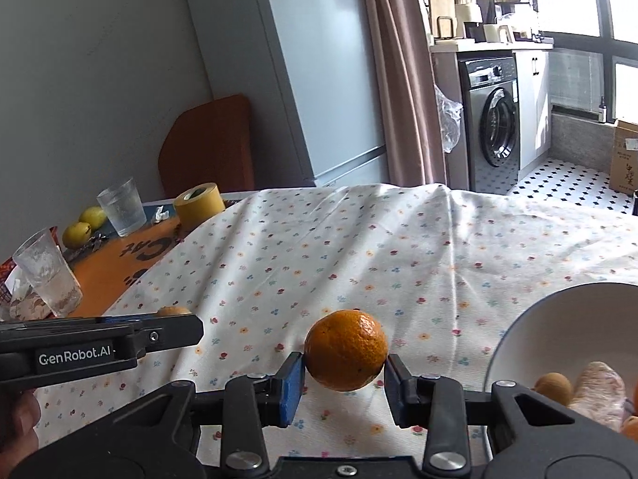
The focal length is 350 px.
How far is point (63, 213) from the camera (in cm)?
91.5
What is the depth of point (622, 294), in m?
0.20
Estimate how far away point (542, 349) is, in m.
0.20
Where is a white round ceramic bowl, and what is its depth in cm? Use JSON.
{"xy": [632, 328], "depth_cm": 18.7}
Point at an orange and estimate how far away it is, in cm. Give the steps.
Position in the image: (345, 345)
Endpoints: (308, 371), (382, 330)
Apparent size = √((382 - 308)² + (371 - 330)²) = 85 px
Real size ≈ 3.3 cm
Depth = focal length × real size / apparent size = 350 × 3.3 / 85 = 13.6 cm
